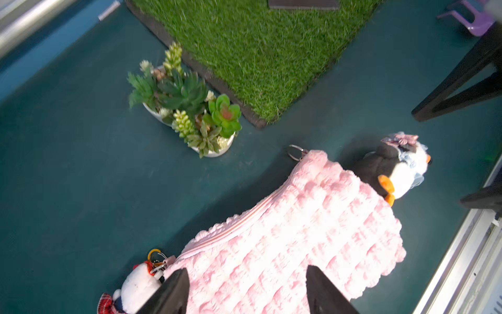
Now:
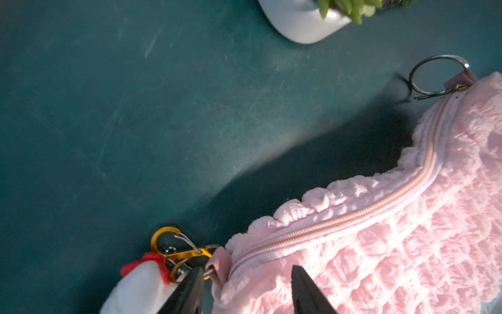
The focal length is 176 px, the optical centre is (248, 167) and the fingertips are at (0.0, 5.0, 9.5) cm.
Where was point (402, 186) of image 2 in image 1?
[244, 217]
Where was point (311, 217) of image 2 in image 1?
[207, 236]
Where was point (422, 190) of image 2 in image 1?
[258, 217]
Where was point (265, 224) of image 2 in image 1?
[191, 242]
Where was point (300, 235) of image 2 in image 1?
[200, 244]
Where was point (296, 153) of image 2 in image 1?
[221, 206]
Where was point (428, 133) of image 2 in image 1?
[283, 185]
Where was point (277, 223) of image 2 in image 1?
[194, 240]
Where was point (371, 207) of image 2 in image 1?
[229, 228]
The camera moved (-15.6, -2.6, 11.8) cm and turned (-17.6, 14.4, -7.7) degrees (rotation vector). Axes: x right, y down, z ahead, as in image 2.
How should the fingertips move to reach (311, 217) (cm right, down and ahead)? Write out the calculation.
Match in image 1: (207, 236)
Lens distortion: small
Corrected for the turn = (207, 236) rotated by (17.6, -14.4, 7.7) degrees = (155, 173)
Parallax in x = 155 - 311 = -156 px
Pixels from centre = 155 - 248 = -93 px
Depth = (focal length · move right - pixels from centre · move ahead) / parallax = (176 · (-15.6) - (-93) · 11.8) / (-156) = (-2745.6 - (-1097.4)) / (-156) = -1648.2 / (-156) = 10.6 cm
Right of the camera ≈ 3.8 cm
Down from the camera ≈ 2.8 cm
Offset = (right, down, depth) - fingertips = (3.8, 2.8, 10.6) - (0.0, 5.0, 9.5) = (3.8, -2.2, 1.1) cm
Between the fingers? no
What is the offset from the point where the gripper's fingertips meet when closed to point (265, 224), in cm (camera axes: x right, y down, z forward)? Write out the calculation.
Match in image 1: (191, 242)
Lens distortion: small
Corrected for the turn = (191, 242) rotated by (17.6, -14.4, 7.7) degrees = (136, 178)
Parallax in x = 136 - 265 = -129 px
Pixels from centre = 136 - 248 = -112 px
Depth = (focal length · move right - pixels from centre · move ahead) / parallax = (176 · (-15.6) - (-112) · 11.8) / (-129) = (-2745.6 - (-1321.6)) / (-129) = -1424 / (-129) = 11.0 cm
Right of the camera ≈ 1.1 cm
Down from the camera ≈ 3.3 cm
Offset = (right, down, depth) - fingertips = (1.1, 3.3, 11.0) - (0.0, 5.0, 9.5) = (1.1, -1.7, 1.5) cm
Between the fingers? no
